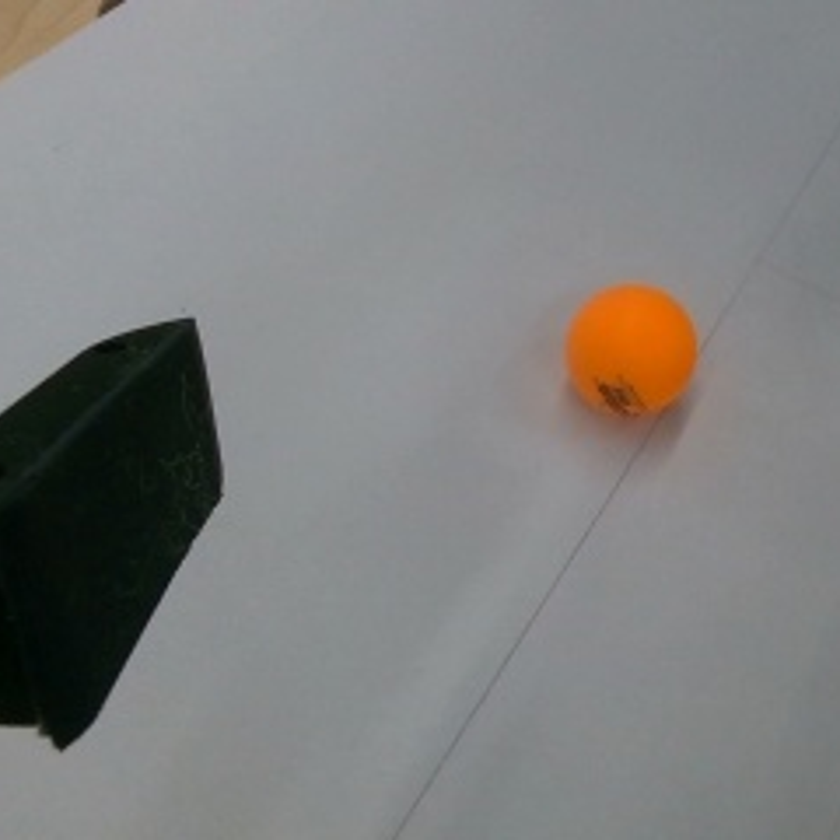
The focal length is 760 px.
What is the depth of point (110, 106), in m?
0.306
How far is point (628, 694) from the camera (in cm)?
20.4
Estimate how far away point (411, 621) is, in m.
0.210
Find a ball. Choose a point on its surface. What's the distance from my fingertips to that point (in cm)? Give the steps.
Where the fingertips would meet: at (540, 387), depth ≈ 10.8 cm
Ball: at (631, 344), depth ≈ 21.7 cm
Forward = object depth - fingertip depth = 21.7 - 10.8 = 10.9 cm
Right of the fingertips ≈ 3.1 cm
Down from the fingertips ≈ -1.7 cm
Straight-line distance = sqrt(forward^2 + right^2 + down^2) = sqrt(10.9^2 + 3.1^2 + (-1.7)^2) = 11.5 cm
